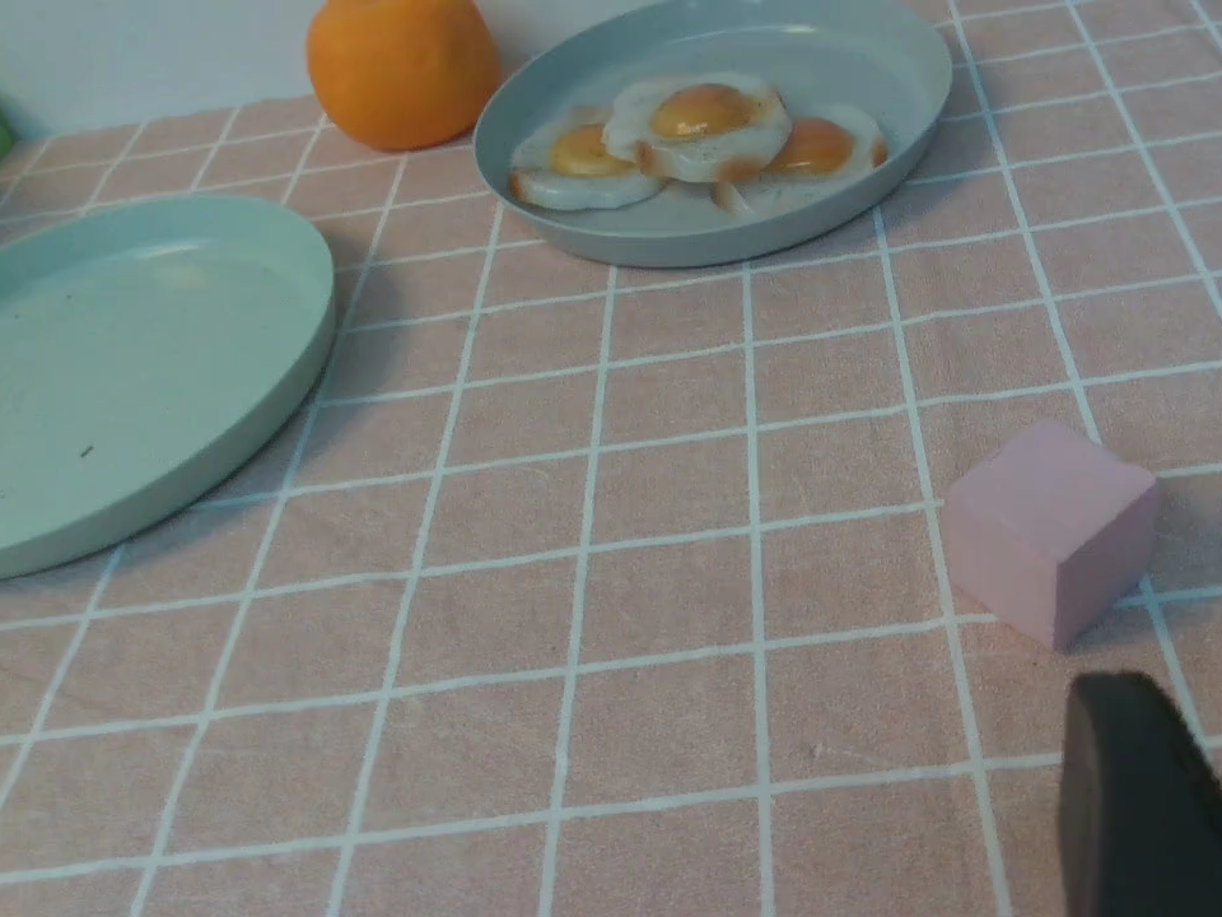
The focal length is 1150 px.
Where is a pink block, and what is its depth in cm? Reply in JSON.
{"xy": [1050, 507], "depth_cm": 29.2}
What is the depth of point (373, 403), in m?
0.447
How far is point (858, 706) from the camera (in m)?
0.318
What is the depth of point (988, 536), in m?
0.299
